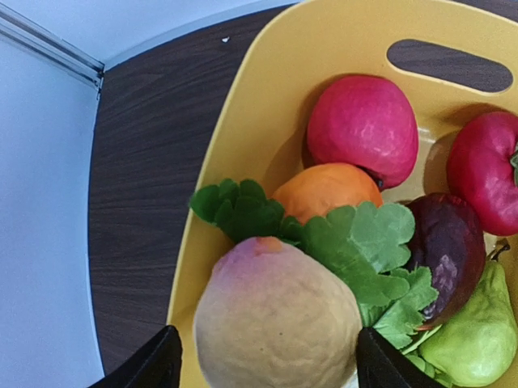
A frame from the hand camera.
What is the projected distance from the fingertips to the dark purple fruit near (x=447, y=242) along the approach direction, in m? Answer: 0.035 m
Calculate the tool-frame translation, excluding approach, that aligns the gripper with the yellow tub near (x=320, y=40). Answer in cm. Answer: right: 2.7 cm / up: 11.3 cm
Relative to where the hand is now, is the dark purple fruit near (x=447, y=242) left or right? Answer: right
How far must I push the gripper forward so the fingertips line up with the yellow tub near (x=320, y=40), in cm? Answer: 8.7 cm
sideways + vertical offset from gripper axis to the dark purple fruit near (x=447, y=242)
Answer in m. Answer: right: 0.090 m / up: 0.020 m
